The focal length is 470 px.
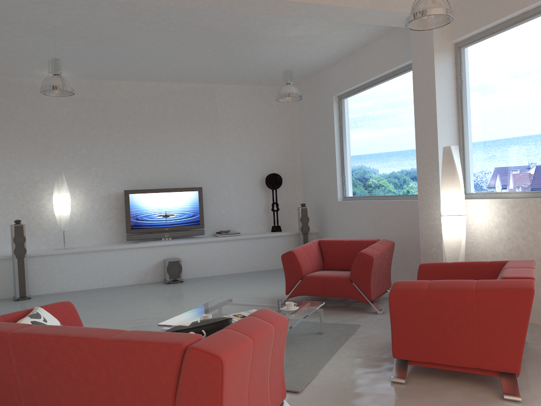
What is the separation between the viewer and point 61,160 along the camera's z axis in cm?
791

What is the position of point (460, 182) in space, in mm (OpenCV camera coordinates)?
(1975, -216, 4859)

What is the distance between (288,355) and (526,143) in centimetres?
310

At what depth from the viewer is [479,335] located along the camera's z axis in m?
3.10

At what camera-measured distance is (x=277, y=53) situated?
7.12m

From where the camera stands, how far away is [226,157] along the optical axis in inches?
351

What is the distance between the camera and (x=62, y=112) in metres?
7.92

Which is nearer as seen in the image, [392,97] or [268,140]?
[392,97]

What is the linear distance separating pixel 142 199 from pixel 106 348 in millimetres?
6218

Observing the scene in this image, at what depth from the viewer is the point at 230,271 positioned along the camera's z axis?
327 inches

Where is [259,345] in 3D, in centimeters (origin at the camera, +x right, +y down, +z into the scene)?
(-5, 71, 234)

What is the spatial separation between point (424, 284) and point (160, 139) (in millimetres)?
6271

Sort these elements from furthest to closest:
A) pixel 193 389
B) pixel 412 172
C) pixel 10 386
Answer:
pixel 412 172
pixel 10 386
pixel 193 389

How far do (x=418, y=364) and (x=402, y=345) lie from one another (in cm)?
16

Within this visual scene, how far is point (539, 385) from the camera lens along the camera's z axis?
3124mm

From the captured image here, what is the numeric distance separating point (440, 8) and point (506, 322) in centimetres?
238

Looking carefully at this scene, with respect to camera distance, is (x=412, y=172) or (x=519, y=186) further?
(x=412, y=172)

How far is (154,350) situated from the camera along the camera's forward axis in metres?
2.05

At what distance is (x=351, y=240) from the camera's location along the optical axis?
599cm

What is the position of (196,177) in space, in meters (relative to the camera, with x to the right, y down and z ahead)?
(-1.37, -0.48, 8.72)

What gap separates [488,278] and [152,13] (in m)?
4.47

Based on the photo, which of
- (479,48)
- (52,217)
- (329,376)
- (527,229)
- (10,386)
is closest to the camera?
(10,386)

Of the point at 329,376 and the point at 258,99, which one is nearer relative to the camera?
the point at 329,376
